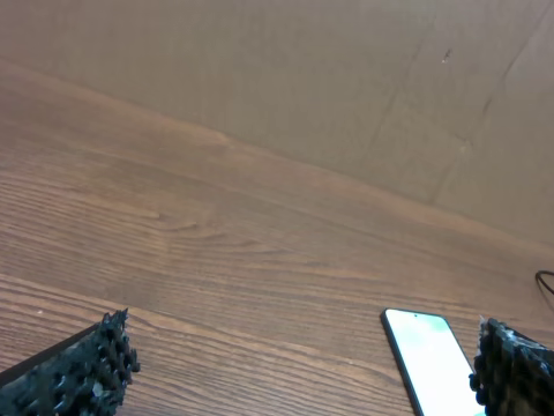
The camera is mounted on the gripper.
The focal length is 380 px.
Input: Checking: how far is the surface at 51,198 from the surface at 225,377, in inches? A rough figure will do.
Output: about 9 inches
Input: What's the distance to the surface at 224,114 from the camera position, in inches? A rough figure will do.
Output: about 24 inches
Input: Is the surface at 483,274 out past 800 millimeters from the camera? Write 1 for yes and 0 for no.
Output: 0
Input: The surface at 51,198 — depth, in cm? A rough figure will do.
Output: about 37 centimeters
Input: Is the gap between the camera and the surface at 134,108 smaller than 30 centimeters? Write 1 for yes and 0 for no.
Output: 0
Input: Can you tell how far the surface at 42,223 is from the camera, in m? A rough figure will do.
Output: about 0.34 meters
